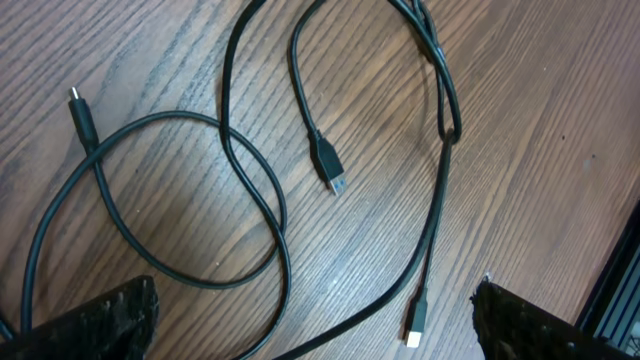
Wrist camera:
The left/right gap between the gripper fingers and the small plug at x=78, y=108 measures 13 cm left.
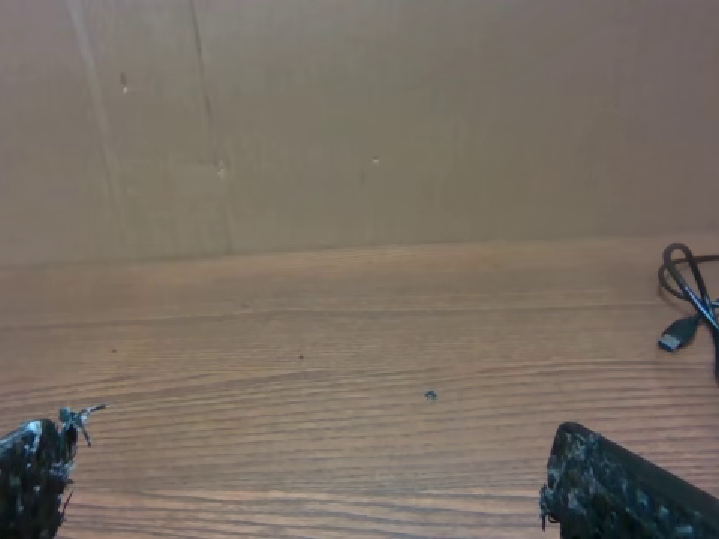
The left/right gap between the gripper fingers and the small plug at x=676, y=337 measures 30 cm right.
